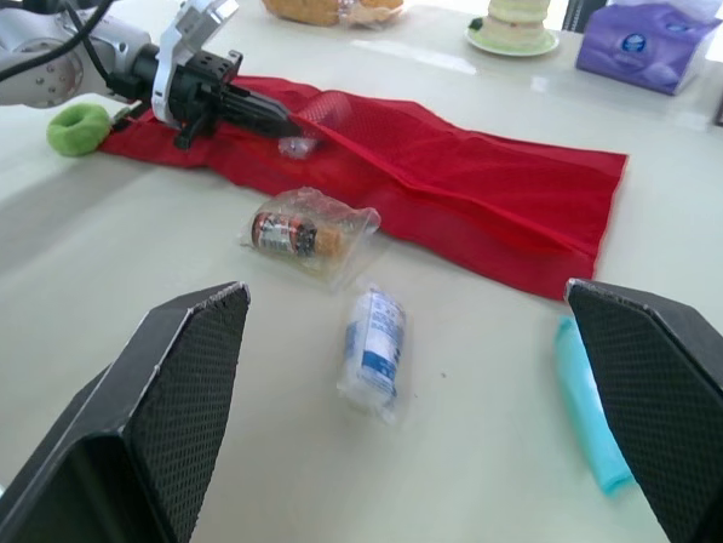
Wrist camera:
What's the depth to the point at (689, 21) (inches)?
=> ~19.4 inches
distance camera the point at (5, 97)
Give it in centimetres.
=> ~34.0 centimetres
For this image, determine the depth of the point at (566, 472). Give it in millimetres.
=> ~225 millimetres
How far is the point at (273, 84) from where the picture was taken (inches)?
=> ~19.4 inches
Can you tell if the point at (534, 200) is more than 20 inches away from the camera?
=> nope
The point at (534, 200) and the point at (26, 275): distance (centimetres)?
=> ~37.8 centimetres
